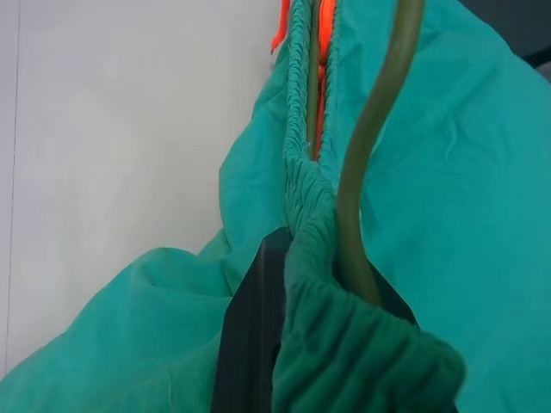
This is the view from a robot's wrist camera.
Give the depth of the spot at (344,267) relative to the camera. Give it in cm. Round it.

6

What's the range from the camera to the spot at (155,84) (cm)? Round it.

28

The spot at (108,252) and the spot at (70,134): which one is nearer to the camera?

spot at (108,252)

